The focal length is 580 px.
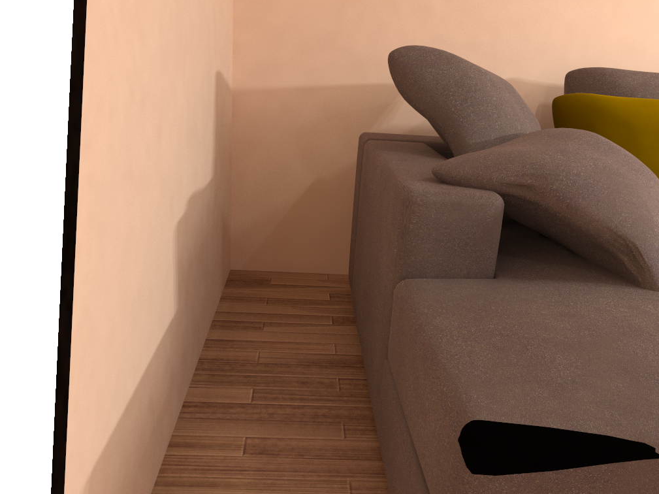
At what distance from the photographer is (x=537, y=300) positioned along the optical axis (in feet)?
4.19

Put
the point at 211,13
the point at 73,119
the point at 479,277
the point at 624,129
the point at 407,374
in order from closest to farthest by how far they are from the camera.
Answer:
the point at 73,119 → the point at 407,374 → the point at 479,277 → the point at 211,13 → the point at 624,129

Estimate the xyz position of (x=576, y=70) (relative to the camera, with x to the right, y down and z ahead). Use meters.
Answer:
(1.09, -0.77, 2.55)

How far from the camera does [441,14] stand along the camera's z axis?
2630 millimetres

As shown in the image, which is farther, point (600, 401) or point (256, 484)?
point (256, 484)

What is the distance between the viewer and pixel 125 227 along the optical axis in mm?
1117

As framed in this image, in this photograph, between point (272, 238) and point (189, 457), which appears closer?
point (189, 457)

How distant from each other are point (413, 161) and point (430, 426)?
3.28 ft

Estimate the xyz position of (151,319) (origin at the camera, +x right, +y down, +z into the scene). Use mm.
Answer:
(-416, 168, 1351)

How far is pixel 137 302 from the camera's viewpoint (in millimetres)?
1226

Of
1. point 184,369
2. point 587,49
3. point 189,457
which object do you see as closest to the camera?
point 189,457

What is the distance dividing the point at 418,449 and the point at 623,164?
99 centimetres

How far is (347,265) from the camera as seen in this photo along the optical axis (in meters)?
2.98

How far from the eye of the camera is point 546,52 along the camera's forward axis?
2699mm

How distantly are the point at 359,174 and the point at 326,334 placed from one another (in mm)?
681

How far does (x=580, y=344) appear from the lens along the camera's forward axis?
1.07 metres

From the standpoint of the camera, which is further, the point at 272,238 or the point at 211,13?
the point at 272,238

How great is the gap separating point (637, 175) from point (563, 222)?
1.06 feet

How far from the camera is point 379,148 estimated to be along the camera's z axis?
6.86 ft

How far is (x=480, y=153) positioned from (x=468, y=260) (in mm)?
304

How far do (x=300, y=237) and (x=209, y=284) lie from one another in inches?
30.5

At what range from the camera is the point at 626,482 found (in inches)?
34.5

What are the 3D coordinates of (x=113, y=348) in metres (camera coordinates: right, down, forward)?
(-0.40, 0.19, 1.07)
